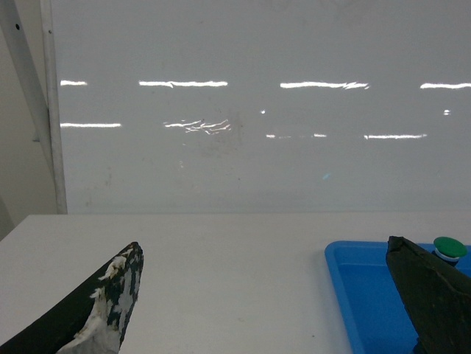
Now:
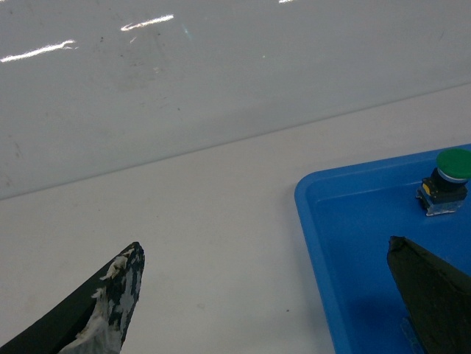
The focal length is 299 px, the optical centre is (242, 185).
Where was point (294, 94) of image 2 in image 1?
[326, 188]
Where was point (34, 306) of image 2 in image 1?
hidden
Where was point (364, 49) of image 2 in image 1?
[382, 167]
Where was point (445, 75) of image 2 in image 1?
[441, 200]
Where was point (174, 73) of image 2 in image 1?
[244, 153]
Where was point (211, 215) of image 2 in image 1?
[253, 259]
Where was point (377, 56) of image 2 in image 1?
[391, 174]
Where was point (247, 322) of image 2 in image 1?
[279, 339]
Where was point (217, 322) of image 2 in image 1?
[254, 335]
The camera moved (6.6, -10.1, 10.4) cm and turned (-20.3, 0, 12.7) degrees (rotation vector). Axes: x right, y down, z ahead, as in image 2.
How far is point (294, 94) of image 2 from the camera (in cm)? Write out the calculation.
In image 1: (326, 188)
Lens distortion: small
Without the rotation = (326, 188) rotated by (20.3, 0, -12.7) degrees = (318, 58)
Parallax in y = 58 - 94 = -36 px
Pixels from centre = 58 - 185 = -127 px
Depth = (focal length * move down - pixels from centre * move ahead) / parallax = (299 * (-10.1) - (-127) * 10.4) / (-36) = (-3019.9 - (-1320.8)) / (-36) = -1699.1 / (-36) = 47.2 cm
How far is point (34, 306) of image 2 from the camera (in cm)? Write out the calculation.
In image 1: hidden, so can't triangulate
Depth: about 35.4 cm
